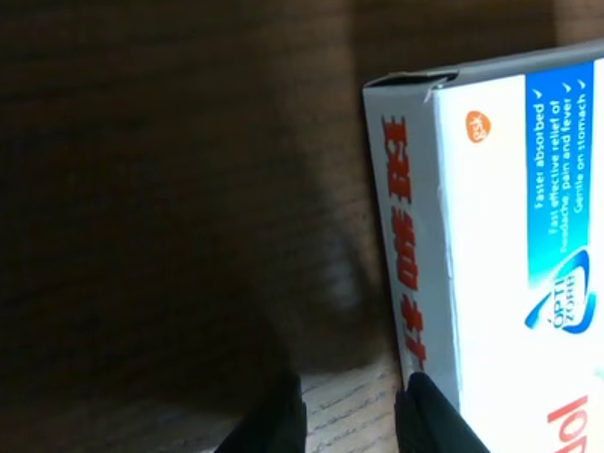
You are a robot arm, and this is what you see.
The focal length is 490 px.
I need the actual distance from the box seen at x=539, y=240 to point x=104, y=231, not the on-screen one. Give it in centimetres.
7.2
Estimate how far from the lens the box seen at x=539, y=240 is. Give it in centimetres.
8.1
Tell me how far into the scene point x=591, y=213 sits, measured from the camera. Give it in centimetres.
8.3
